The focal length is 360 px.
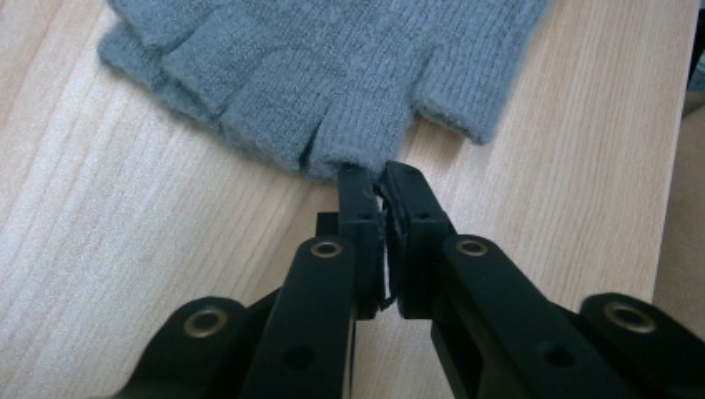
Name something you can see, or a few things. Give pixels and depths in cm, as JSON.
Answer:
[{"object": "glove", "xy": [333, 67], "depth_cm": 10.4}]

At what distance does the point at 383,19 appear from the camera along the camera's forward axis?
0.368 feet

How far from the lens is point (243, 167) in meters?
0.112

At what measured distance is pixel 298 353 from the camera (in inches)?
2.06

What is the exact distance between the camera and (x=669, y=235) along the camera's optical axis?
5.85 inches

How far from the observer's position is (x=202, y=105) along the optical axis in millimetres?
96

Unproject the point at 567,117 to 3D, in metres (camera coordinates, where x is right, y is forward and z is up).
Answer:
(0.082, 0.137, 0.031)

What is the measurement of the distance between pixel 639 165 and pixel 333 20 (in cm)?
12.7

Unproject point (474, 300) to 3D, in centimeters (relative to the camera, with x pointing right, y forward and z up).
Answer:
(2.0, 6.0, -1.7)

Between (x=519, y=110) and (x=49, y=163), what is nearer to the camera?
(x=49, y=163)

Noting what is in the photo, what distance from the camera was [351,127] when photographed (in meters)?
0.099

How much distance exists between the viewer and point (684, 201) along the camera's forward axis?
155 millimetres

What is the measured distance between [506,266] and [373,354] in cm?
5.8

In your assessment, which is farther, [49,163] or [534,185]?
[534,185]

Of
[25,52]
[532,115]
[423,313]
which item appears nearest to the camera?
[423,313]

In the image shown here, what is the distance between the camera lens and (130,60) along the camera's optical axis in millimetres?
106

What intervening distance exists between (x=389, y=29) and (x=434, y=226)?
6.8cm

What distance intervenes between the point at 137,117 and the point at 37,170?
0.099ft
